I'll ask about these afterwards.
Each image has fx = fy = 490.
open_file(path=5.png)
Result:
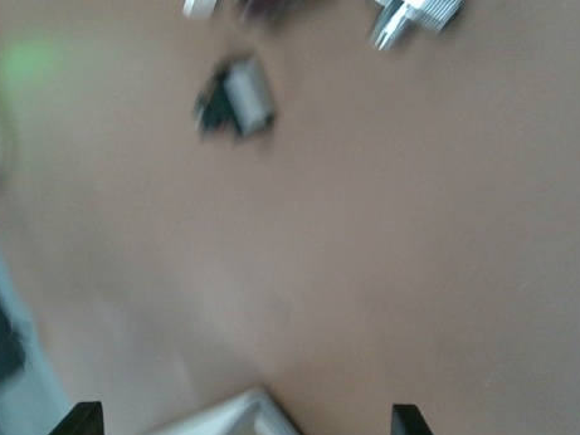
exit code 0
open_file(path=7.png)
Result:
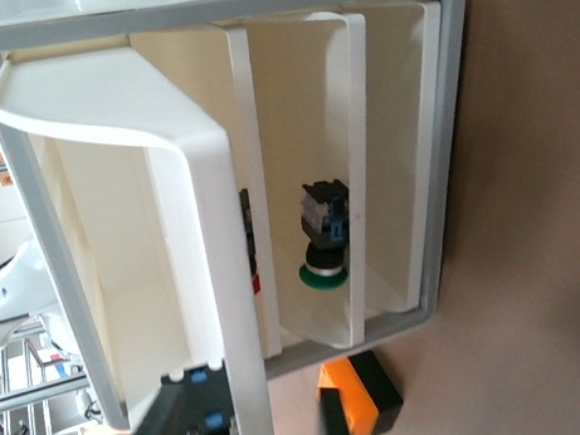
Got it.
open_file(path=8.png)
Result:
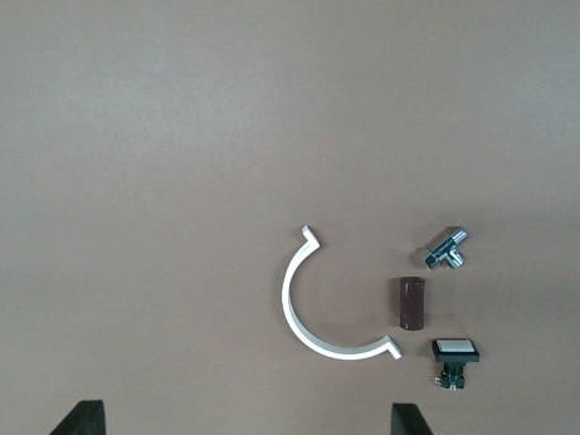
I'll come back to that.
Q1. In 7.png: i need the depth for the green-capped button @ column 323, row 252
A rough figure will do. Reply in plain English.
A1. The green-capped button @ column 323, row 252 sits about 0.36 m away.

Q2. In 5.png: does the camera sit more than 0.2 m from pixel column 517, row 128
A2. yes

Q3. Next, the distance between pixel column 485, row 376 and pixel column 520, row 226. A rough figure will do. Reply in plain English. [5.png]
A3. roughly 0.12 m

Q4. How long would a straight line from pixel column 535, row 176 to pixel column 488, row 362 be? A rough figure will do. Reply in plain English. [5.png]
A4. approx 0.14 m

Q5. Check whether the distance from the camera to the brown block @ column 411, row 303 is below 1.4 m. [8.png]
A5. yes

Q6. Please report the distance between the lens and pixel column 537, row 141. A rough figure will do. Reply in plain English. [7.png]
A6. Roughly 0.30 m from the viewpoint.

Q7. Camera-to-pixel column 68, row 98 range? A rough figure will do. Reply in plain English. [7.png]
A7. Its depth is about 0.16 m.

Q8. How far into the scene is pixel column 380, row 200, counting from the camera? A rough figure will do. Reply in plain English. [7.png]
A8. The camera is 0.41 m from pixel column 380, row 200.

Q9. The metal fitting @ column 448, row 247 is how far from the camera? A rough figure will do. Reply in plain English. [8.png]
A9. Roughly 0.58 m from the viewpoint.

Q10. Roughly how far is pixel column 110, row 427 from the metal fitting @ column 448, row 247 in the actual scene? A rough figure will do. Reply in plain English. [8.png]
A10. Best guess: 0.52 m.

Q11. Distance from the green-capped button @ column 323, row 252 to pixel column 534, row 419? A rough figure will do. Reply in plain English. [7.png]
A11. roughly 0.19 m

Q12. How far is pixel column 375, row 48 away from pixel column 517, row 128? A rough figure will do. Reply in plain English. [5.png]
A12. I get 0.10 m.

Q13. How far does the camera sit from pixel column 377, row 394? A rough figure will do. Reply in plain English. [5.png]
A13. It's about 0.41 m away.

